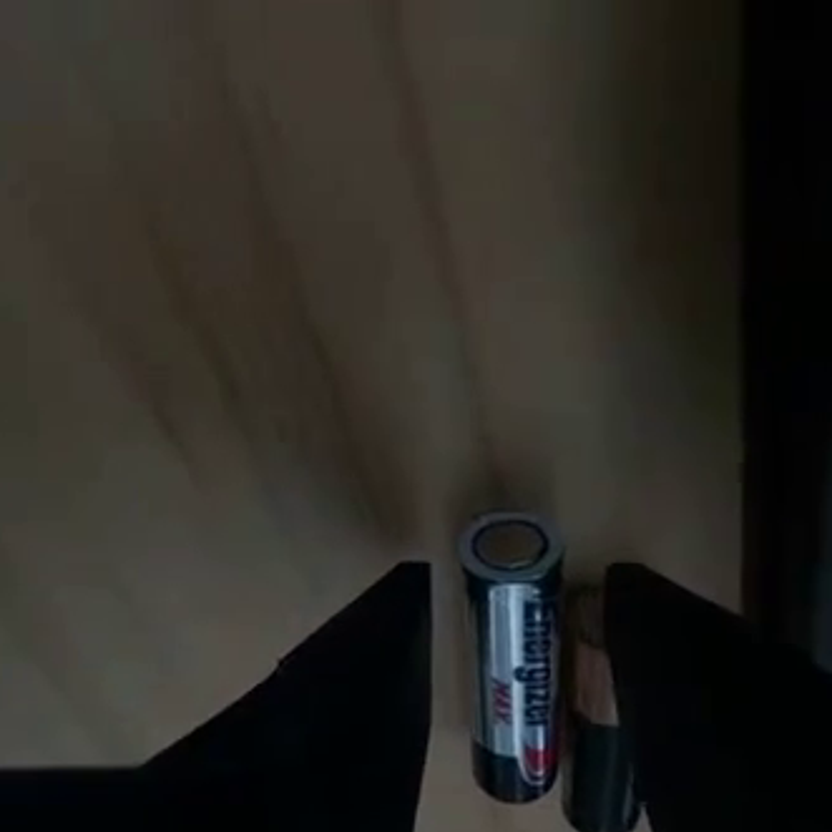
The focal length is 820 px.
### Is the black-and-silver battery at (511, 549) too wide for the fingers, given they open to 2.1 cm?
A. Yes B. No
B. No

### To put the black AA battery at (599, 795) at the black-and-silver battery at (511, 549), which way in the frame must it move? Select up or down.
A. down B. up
B. up

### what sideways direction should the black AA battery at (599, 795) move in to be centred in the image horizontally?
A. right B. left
B. left

